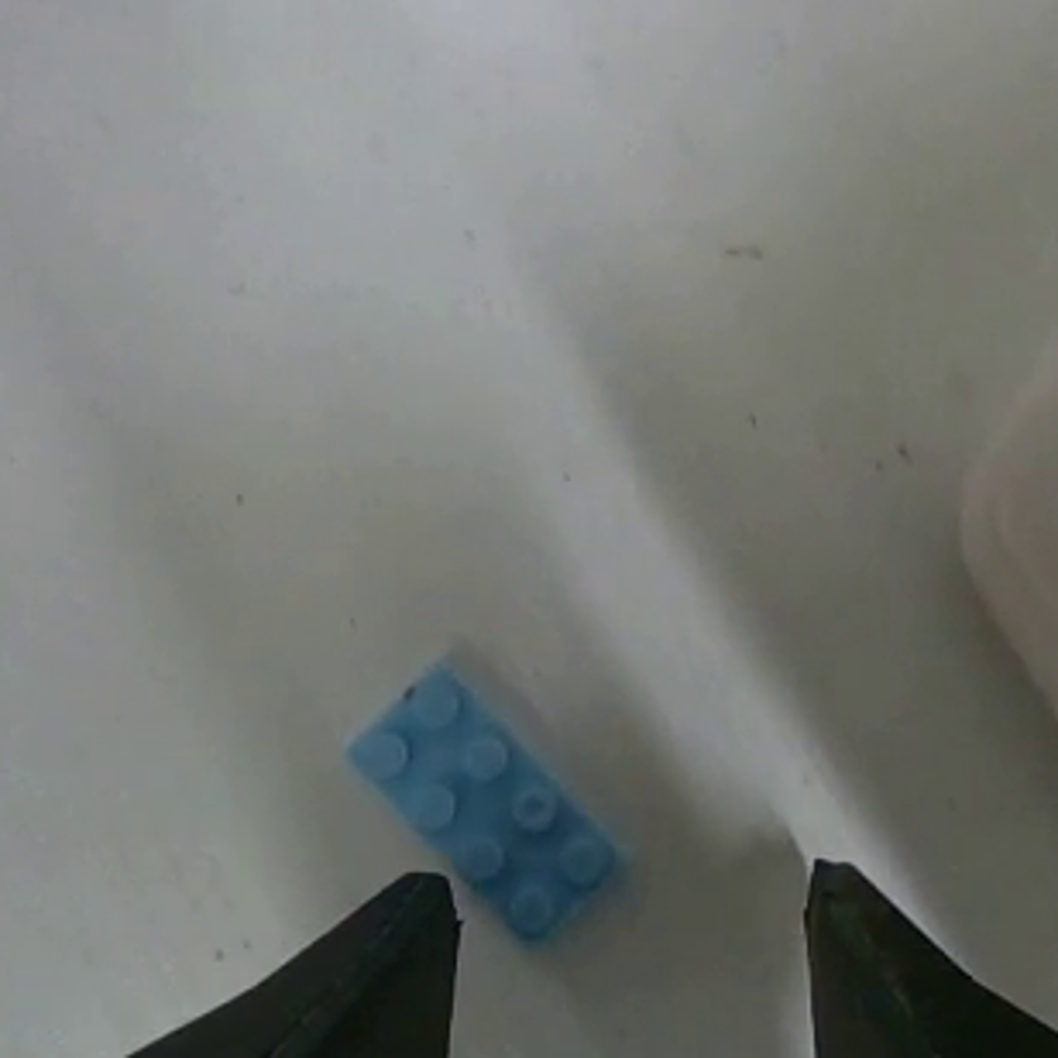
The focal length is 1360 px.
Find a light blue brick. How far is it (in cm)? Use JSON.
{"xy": [489, 798], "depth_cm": 15.3}
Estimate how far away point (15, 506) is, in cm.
15.2
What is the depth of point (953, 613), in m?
0.154
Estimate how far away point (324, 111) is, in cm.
15.1
